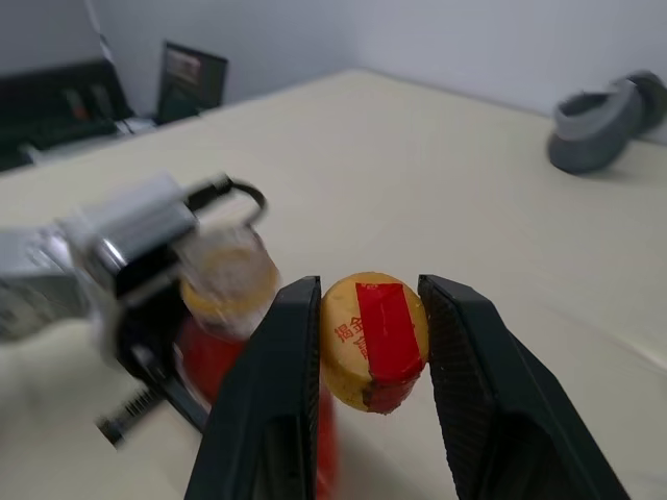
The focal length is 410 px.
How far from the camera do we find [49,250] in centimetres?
23.7

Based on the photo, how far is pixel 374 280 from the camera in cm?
9.3

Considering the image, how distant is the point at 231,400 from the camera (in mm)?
61

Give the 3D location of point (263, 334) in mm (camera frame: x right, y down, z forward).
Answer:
(-11, 15, 71)

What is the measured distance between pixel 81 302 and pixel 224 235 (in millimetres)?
158

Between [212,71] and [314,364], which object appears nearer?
[314,364]

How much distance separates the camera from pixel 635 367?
29.1cm

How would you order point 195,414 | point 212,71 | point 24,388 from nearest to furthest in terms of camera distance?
point 195,414 → point 24,388 → point 212,71

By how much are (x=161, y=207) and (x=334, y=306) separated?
106 millimetres

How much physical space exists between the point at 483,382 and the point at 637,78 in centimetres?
58.7

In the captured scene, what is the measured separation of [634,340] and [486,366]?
1.072 ft

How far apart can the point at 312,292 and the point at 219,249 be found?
60 mm

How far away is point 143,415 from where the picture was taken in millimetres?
189

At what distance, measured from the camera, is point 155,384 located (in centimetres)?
18.9

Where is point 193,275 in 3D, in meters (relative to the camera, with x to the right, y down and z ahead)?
(-0.044, 0.009, 0.133)

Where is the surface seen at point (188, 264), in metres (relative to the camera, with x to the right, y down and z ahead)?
(-0.047, 0.005, 0.136)

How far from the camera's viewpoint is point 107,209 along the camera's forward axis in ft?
0.509

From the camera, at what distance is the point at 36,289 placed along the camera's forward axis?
0.230m

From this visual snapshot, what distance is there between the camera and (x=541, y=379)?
0.207 ft

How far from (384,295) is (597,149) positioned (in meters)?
0.492

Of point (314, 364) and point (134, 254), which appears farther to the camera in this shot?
point (134, 254)

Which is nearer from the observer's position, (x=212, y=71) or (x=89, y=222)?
(x=89, y=222)

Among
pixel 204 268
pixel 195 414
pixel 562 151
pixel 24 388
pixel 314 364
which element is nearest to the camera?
pixel 314 364
